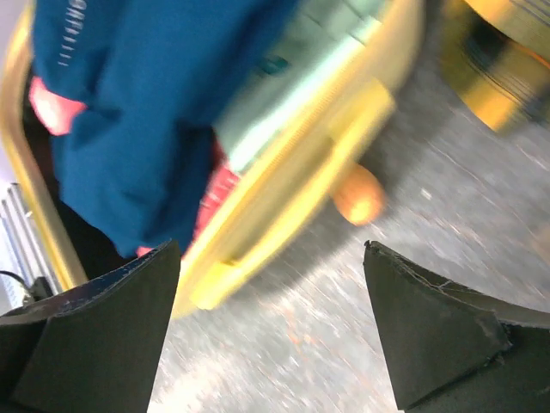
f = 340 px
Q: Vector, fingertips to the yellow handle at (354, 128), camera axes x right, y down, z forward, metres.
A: (0.055, -0.069, 0.074)
